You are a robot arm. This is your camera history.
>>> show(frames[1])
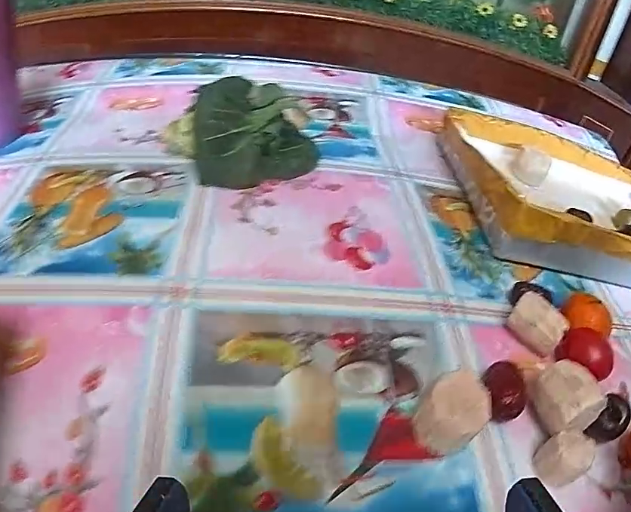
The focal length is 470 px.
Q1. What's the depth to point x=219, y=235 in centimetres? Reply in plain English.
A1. I'd say 27.0 centimeters.

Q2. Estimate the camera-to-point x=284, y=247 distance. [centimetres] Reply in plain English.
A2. The depth is 26.8 centimeters.

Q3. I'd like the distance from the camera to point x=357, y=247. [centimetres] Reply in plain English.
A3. Around 27.9 centimeters.

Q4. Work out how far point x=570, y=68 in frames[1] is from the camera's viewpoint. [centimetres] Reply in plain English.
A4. Estimated at 118.6 centimeters.

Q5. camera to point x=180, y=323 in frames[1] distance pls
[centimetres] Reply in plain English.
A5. Looks like 21.4 centimeters.

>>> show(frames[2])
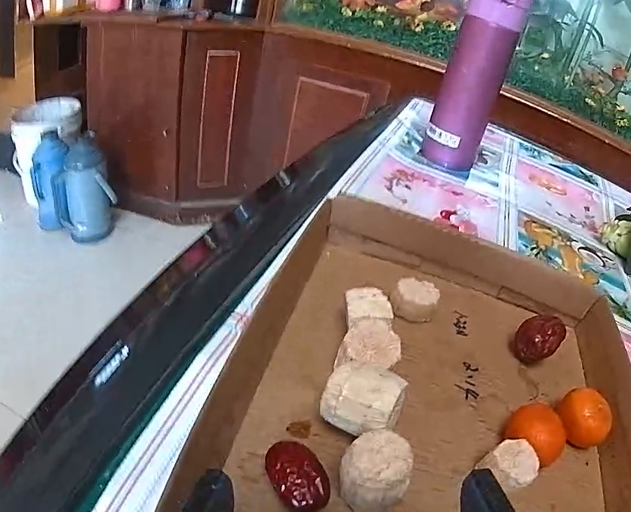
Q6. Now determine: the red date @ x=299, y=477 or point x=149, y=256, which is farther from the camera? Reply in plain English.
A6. Point x=149, y=256 is more distant.

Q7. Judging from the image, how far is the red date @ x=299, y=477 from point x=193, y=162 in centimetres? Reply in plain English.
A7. Looks like 146.7 centimeters.

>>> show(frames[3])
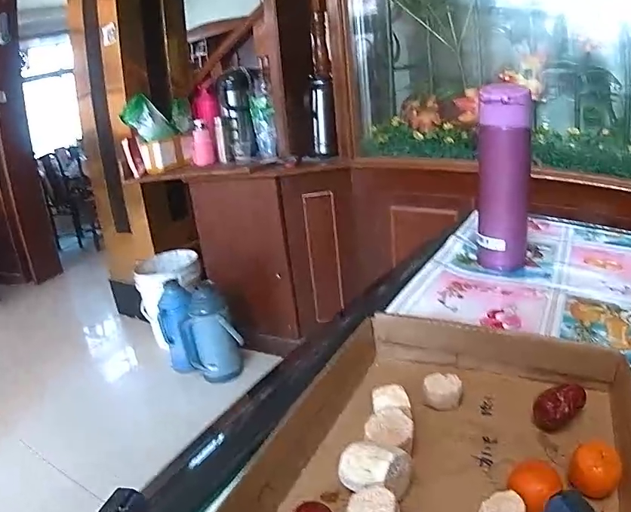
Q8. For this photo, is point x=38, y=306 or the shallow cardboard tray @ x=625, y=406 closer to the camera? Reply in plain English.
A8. It's the shallow cardboard tray @ x=625, y=406.

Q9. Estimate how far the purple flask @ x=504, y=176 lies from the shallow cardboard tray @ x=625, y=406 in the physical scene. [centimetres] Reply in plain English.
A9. I'd say 31.0 centimeters.

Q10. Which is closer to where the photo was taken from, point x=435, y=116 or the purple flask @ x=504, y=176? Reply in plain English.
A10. The purple flask @ x=504, y=176, by the look of it.

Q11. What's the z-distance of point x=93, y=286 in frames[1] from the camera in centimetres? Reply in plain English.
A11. The depth is 22.5 centimeters.

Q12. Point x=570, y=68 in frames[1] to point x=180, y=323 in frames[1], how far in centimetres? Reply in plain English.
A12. Roughly 142.2 centimeters.

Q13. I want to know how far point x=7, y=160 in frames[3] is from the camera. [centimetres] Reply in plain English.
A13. It's roughly 285.7 centimeters from the lens.

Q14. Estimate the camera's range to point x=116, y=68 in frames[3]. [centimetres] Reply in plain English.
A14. Maybe 180.0 centimeters.

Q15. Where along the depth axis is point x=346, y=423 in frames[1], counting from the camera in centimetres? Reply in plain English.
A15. 18.5 centimeters.

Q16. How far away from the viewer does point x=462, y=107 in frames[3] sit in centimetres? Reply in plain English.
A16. Around 132.8 centimeters.

